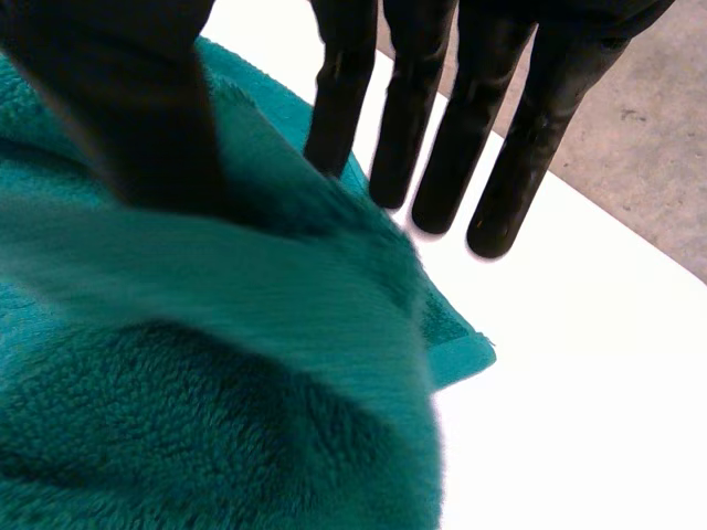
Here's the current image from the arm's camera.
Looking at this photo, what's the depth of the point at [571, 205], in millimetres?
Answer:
That's 504 millimetres.
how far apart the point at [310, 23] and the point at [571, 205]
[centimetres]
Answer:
The distance is about 37.4 centimetres.
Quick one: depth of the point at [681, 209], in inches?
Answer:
That's 21.2 inches.
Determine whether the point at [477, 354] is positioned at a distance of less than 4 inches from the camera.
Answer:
no
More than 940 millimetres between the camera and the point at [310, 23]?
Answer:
no
